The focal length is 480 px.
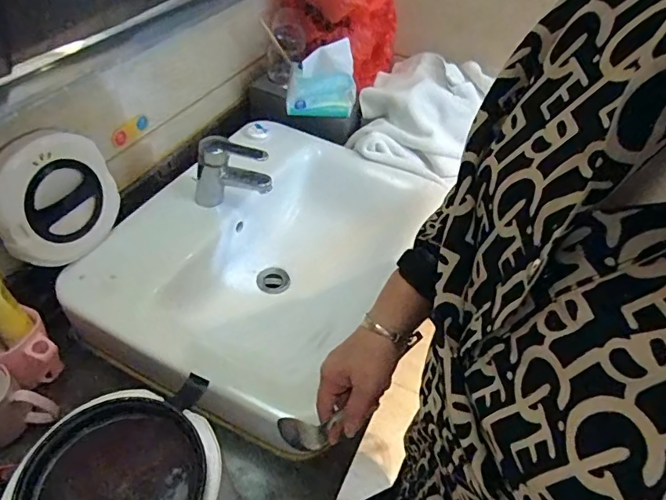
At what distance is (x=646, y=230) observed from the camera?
16.9 centimetres

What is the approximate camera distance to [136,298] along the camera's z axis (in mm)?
653

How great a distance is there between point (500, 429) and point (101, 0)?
2.126 ft

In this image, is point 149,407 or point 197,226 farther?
point 197,226

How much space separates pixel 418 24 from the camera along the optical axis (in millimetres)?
1020

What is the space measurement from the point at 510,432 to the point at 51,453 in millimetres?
404

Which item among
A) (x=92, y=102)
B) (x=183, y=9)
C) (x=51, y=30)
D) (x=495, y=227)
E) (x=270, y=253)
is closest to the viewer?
(x=495, y=227)

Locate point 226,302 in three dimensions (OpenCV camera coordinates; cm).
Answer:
(-17.3, 8.5, 77.1)

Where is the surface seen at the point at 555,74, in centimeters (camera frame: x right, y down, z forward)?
(11.1, -8.7, 23.7)

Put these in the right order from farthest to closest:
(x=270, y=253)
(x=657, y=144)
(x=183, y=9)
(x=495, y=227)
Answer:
(x=270, y=253) → (x=183, y=9) → (x=495, y=227) → (x=657, y=144)

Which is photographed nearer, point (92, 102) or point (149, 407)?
point (149, 407)

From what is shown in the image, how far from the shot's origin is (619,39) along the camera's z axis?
20.9 centimetres

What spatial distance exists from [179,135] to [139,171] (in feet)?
0.34

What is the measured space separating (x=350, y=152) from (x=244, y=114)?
25.8cm

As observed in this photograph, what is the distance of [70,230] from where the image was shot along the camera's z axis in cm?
64.9

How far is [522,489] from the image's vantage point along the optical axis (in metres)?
0.20

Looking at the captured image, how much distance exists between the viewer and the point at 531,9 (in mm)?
947

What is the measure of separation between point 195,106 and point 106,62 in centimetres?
24.9

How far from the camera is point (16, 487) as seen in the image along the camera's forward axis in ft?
1.32

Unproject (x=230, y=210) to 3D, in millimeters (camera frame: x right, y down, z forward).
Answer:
(-167, -64, 778)

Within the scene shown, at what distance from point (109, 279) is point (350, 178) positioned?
45.2 centimetres

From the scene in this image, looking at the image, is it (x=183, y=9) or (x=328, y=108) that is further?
(x=328, y=108)

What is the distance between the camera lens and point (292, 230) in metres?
0.88
